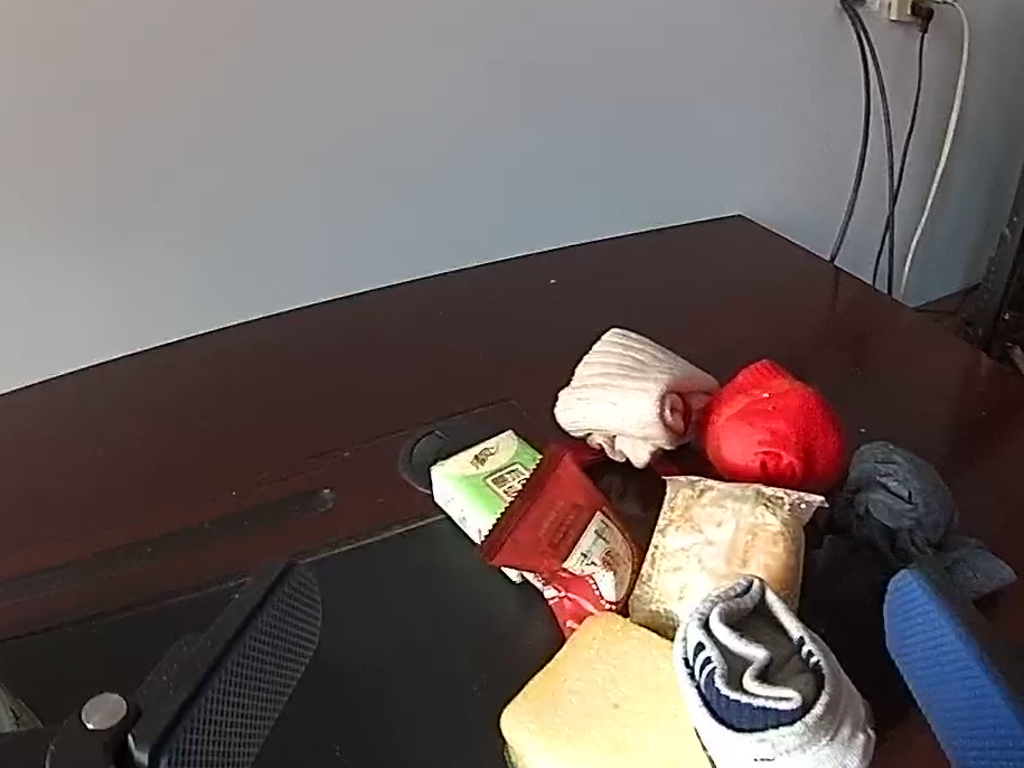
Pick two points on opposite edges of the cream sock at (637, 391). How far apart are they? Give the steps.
Real span ≈ 6.4 cm
Opposite edges: (603, 452), (663, 347)
Span in the image = √((663 − 603)² + (452 − 347)²) = 121 px
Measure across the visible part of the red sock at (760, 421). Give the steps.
Real span ≈ 7.2 cm
Opposite edges: (703, 413), (845, 434)
Span in the image = √((845 − 703)² + (434 − 413)²) = 144 px
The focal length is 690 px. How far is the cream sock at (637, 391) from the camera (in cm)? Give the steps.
Depth = focal length × real span / span in the image = 690 × 6.4 / 121 = 36.5 cm
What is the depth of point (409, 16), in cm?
44.2
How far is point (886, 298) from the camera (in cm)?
56.3
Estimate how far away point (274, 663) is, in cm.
8.8
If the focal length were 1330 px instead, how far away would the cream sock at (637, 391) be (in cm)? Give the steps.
Depth = focal length × real span / span in the image = 1330 × 6.4 / 121 = 70.3 cm
